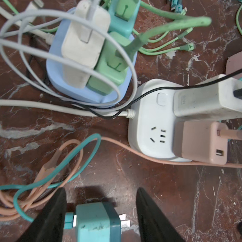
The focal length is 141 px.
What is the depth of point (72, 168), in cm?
17.6
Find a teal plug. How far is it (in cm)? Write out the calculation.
Position in the image: (97, 221)
Endpoints: (76, 221), (121, 221)
Apparent size = 121 - 76 = 45 px
Actual size ~ 4.6 cm
Depth = focal length * actual size / apparent size = 141 * 4.6 / 45 = 14.4 cm
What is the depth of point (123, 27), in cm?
12.2
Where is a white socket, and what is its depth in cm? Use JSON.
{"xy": [146, 125], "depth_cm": 17.5}
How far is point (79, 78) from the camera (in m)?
0.13
